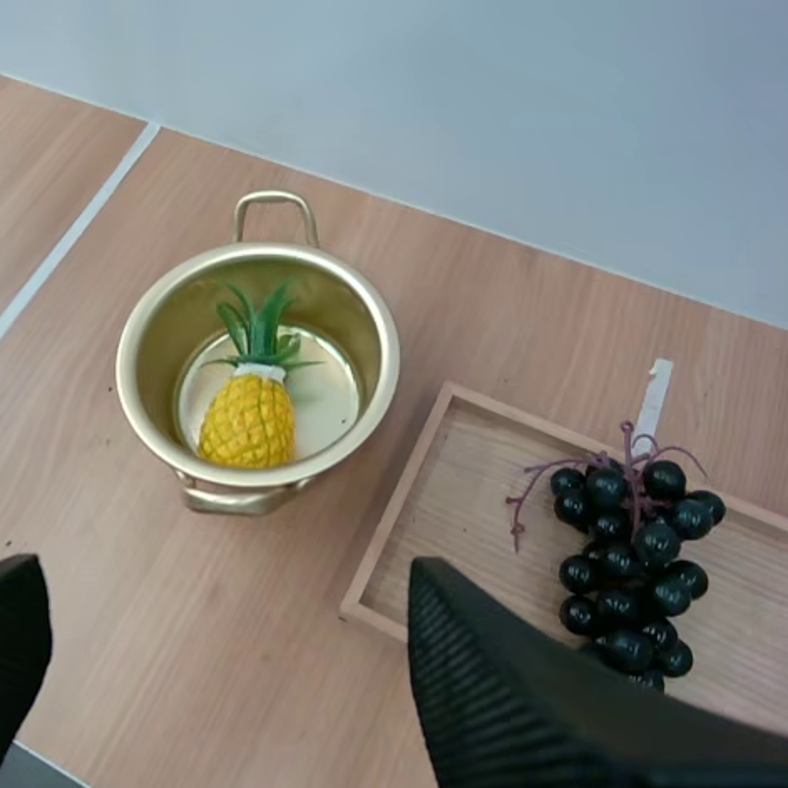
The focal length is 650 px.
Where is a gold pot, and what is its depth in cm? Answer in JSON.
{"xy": [174, 333], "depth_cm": 42.8}
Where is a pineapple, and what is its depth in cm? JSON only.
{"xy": [250, 425], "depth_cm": 37.2}
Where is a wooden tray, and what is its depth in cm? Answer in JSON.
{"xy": [758, 631], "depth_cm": 35.7}
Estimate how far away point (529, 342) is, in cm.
45.5
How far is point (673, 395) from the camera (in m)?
0.430
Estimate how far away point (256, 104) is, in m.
0.495
